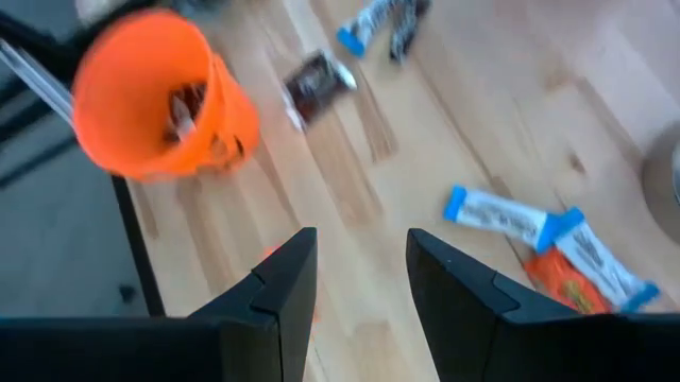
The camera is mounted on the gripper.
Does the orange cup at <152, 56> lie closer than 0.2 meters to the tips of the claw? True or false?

false

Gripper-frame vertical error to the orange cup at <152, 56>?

up by 0.059 meters

